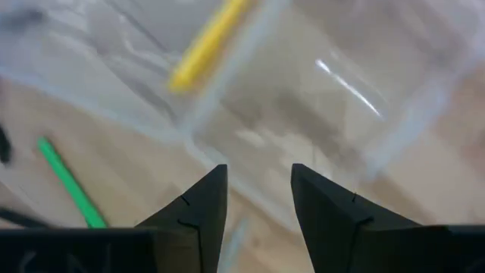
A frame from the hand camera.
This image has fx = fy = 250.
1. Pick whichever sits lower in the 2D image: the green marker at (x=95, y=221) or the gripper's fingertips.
the green marker at (x=95, y=221)
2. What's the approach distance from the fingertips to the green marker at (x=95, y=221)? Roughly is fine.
10 cm
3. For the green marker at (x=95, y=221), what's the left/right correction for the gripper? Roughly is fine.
16 cm left
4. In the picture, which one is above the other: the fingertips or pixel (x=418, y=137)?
pixel (x=418, y=137)
